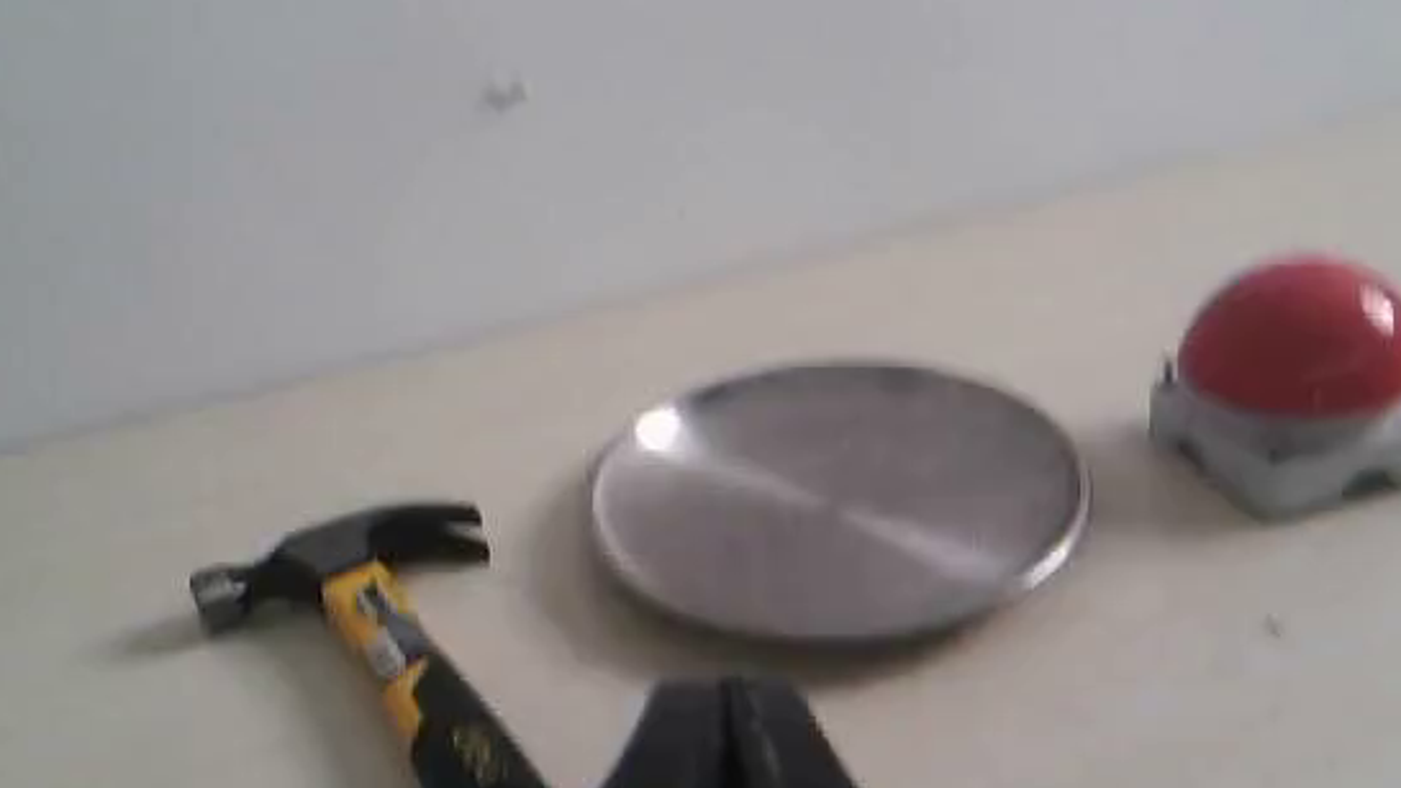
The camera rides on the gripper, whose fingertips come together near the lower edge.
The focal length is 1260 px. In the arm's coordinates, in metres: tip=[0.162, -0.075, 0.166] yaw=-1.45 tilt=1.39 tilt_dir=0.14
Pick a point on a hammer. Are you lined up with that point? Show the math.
Hammer: at (396, 658)
Where the gripper would land if lowered straight down: below the picture
Error right in the picture ≈ -0.130 m
Error up in the picture ≈ 0.243 m
Picture right, in the arm's axes = (cos(yaw), sin(yaw)) = (cos(-1.45), sin(-1.45)) = (0.121, -0.993)
Picture up, in the arm's axes = (-sin(yaw), cos(yaw)) = (0.993, 0.121)
Move = error right · picture right + error up · picture up = -0.130 · (0.121, -0.993) + 0.243 · (0.993, 0.121) = (0.226, 0.158) m
Target = tip + move = (0.162, -0.075) + (0.226, 0.158) = (0.388, 0.083) m
Length of the move = √(0.226² + 0.158²) = 0.276 m
Lined up (within 0.02 m)? 0.276 ≥ 0.02, so no
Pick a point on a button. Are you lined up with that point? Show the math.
Button: at (1309, 370)
Where the gripper would land if lowered straight down: below the picture
Error right in the picture ≈ 0.202 m
Error up in the picture ≈ 0.332 m
Picture right, in the arm's axes = (cos(yaw), sin(yaw)) = (cos(-1.45), sin(-1.45)) = (0.121, -0.993)
Picture up, in the arm's axes = (-sin(yaw), cos(yaw)) = (0.993, 0.121)
Move = error right · picture right + error up · picture up = 0.202 · (0.121, -0.993) + 0.332 · (0.993, 0.121) = (0.354, -0.160) m
Target = tip + move = (0.162, -0.075) + (0.354, -0.160) = (0.516, -0.235) m
Length of the move = √(0.354² + (-0.160)²) = 0.388 m
Lined up (within 0.02 m)? 0.388 ≥ 0.02, so no
